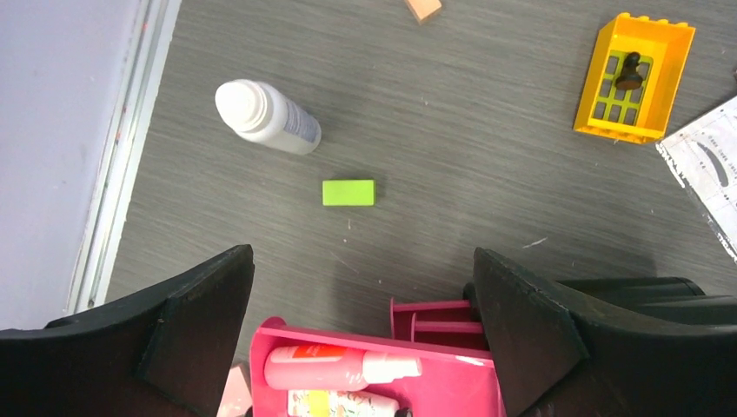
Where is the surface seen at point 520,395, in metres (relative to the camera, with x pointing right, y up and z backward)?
(0.043, -0.052, -0.105)

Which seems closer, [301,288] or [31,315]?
[301,288]

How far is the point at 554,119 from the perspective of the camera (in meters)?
0.363

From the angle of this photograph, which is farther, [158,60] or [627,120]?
[158,60]

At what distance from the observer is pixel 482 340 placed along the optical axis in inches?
11.12

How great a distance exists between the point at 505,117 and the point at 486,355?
23.3cm

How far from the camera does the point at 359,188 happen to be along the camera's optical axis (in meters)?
0.363

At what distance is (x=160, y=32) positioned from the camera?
0.402 meters

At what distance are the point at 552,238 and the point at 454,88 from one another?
178 mm

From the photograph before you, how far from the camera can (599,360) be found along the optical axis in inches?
2.74

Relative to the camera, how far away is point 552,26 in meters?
0.358

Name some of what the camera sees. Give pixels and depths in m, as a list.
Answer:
- open pink drawer [452,387]: 0.263 m
- white bottle [265,115]: 0.253 m
- yellow block [664,76]: 0.338 m
- green block [348,192]: 0.365 m

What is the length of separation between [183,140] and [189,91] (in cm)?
5.2

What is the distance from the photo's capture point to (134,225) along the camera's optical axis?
418 millimetres

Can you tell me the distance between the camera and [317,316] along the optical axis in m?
0.401

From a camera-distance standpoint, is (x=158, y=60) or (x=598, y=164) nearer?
(x=598, y=164)

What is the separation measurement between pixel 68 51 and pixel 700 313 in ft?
1.947

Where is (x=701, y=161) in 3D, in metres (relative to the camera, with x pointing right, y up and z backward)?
(0.312, 0.047, -0.348)
